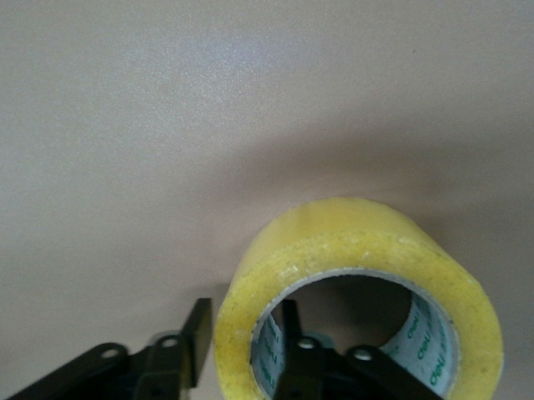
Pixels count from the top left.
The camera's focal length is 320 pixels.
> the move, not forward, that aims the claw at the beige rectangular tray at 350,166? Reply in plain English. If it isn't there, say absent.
absent
